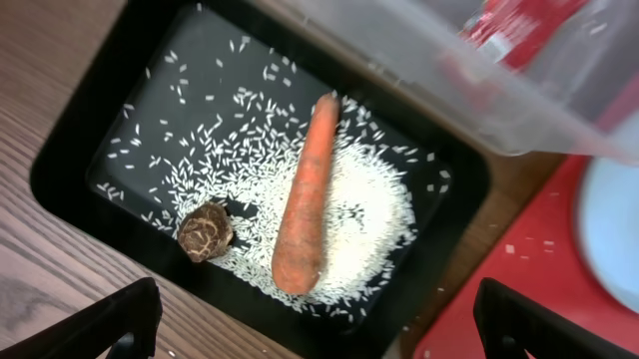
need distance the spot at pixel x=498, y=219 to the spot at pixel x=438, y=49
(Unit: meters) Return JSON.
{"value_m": 0.168}

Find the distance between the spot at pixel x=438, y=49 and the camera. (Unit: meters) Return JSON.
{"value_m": 0.164}

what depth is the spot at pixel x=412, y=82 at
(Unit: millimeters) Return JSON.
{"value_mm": 251}

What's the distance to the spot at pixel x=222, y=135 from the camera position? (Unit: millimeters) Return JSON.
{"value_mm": 248}

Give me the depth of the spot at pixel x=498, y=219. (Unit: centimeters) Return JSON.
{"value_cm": 26.7}

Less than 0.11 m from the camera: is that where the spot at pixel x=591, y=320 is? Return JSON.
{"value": false}

